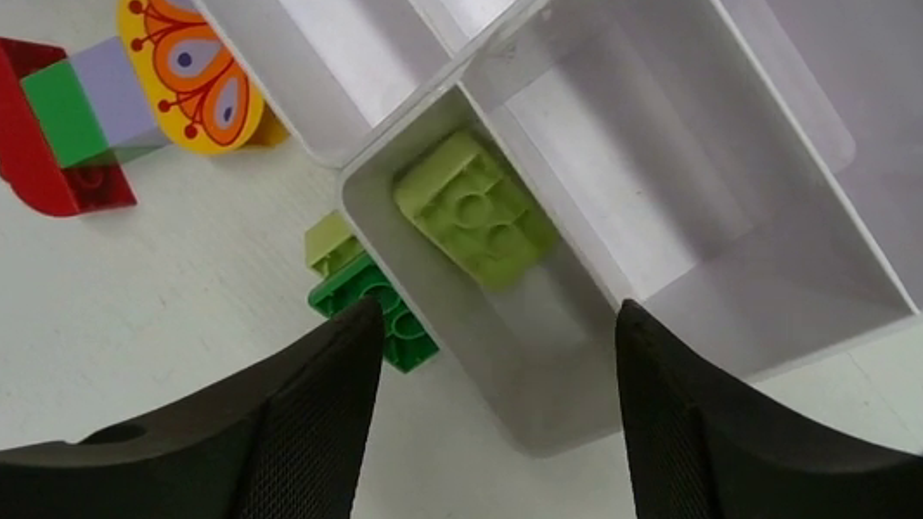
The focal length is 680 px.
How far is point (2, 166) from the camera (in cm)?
22.6
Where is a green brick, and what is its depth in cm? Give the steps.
Location: (52, 90)
Edges: (43, 70), (89, 165)
Size in the image = √((89 - 43)² + (165 - 70)²) = 106 px
True size ≈ 3.3 cm
Distance from the camera = focal length · true size / size in the image = 680 · 3.3 / 106 = 21.2 cm
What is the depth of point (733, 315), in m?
0.185
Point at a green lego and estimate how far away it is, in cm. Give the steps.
Location: (461, 196)
Edges: (423, 159), (531, 267)
Size in the image = √((531 - 423)² + (267 - 159)²) = 153 px
True size ≈ 5.0 cm
Distance from the camera = focal length · true size / size in the image = 680 · 5.0 / 153 = 22.2 cm
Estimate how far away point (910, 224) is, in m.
0.164
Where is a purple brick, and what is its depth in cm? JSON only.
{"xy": [111, 83], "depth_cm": 21.9}
